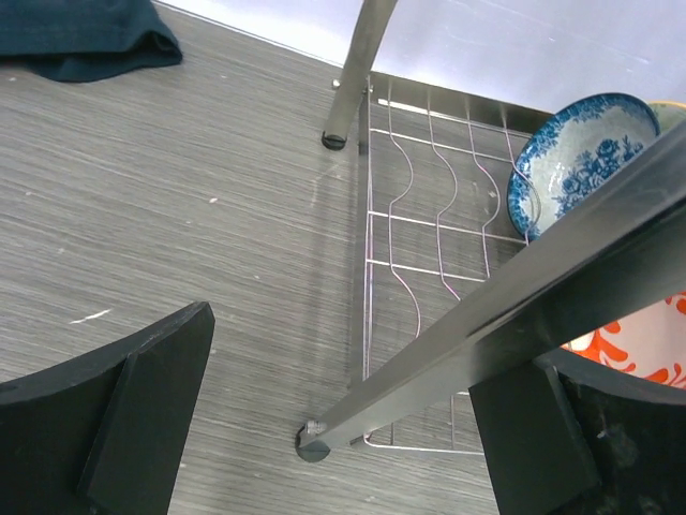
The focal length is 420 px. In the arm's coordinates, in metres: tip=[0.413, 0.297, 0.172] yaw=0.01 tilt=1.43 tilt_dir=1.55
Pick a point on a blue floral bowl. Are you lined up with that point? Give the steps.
Blue floral bowl: at (586, 142)
Where the gripper would land if lowered straight down: (286, 408)
Gap right in the picture ≈ 0.227 m
Gap up in the picture ≈ 0.201 m
Picture right, in the arm's axes = (cos(yaw), sin(yaw)) = (cos(0.01), sin(0.01)) = (1.000, 0.010)
Picture up, in the arm's axes = (-sin(yaw), cos(yaw)) = (-0.010, 1.000)
Move = gap right × picture right + gap up × picture up = 0.227 × (1.000, 0.010) + 0.201 × (-0.010, 1.000) = (0.225, 0.203) m
Goal = tip + move = (0.413, 0.297) + (0.225, 0.203) = (0.638, 0.500) m
Distance to move = √(0.225² + 0.203²) = 0.303 m
Lined up (within 0.02 m)? 0.303 ≥ 0.02, so no
